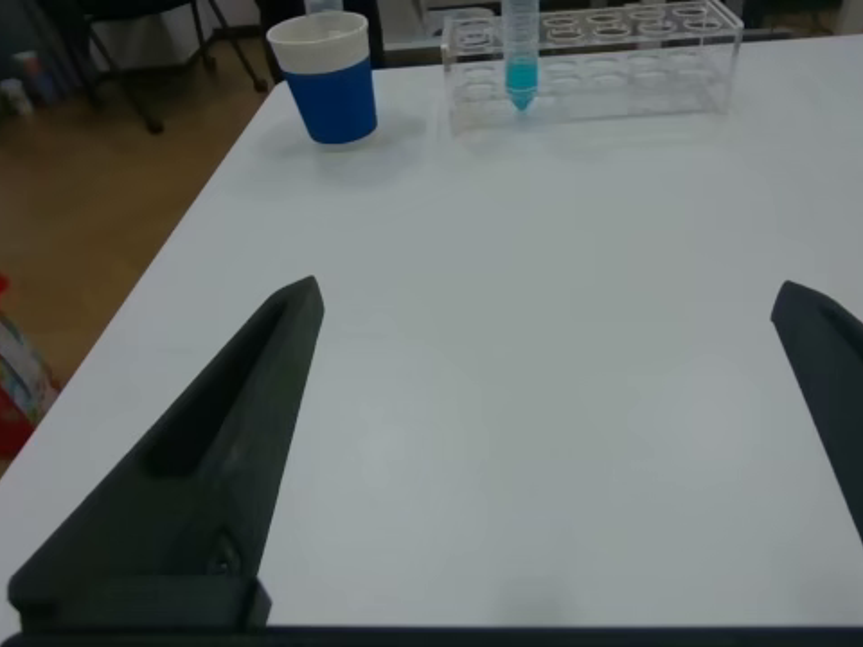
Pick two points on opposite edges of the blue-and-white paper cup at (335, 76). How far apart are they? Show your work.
True span ≈ 6.4 cm
Edge pixels: (287, 81), (371, 74)
Apparent span = √((371 - 287)² + (81 - 74)²) = 84 px
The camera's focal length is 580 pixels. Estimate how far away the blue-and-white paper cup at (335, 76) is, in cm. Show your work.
Distance from the camera = focal length · true span / apparent span = 580 · 6.4 / 84 = 44.2 cm
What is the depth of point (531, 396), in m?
0.286
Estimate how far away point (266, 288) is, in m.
0.360
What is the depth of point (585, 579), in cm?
22.1
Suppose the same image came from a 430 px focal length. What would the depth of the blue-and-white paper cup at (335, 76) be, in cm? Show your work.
Distance from the camera = focal length · true span / apparent span = 430 · 6.4 / 84 = 32.8 cm
